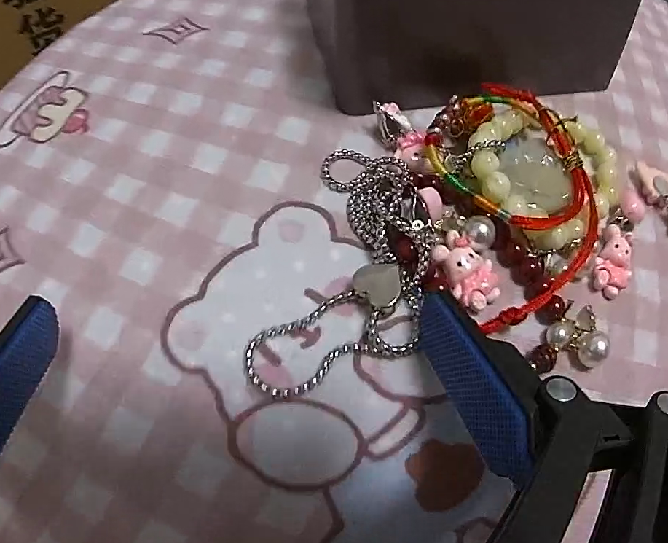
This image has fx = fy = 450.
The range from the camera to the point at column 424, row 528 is 10.3 cm.
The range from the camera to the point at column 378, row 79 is 15.4 cm.
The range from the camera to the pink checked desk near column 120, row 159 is 15.4 cm.
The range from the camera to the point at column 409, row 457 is 11.2 cm.
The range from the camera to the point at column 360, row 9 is 12.5 cm.
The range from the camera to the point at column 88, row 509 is 9.8 cm.
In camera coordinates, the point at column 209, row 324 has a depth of 12.7 cm.
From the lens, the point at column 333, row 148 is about 15.9 cm away.
